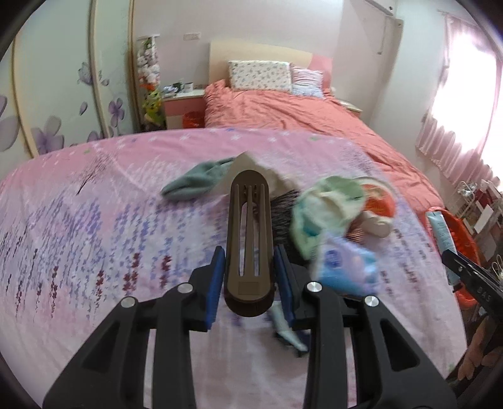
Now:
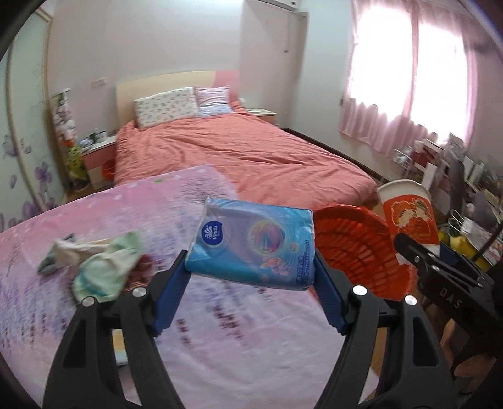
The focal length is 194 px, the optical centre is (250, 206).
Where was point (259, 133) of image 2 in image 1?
[352, 126]
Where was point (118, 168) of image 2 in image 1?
[209, 120]
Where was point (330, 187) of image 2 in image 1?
[414, 197]
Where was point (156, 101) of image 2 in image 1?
[251, 67]
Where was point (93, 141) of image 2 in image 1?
[178, 89]
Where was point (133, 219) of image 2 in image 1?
[305, 166]
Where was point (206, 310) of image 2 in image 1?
[398, 265]
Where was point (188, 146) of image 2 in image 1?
[286, 117]
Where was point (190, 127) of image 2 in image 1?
[285, 101]
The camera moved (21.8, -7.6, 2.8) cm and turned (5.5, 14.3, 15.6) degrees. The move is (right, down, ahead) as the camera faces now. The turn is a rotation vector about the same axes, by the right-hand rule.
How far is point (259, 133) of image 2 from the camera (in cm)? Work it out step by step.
Match in image 1: (352, 126)
Lens distortion: too large to triangulate
Estimated depth ≈ 151.1 cm
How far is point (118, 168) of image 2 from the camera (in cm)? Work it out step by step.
Match in image 1: (209, 120)
Lens distortion: too large to triangulate
Estimated depth ≈ 107.8 cm
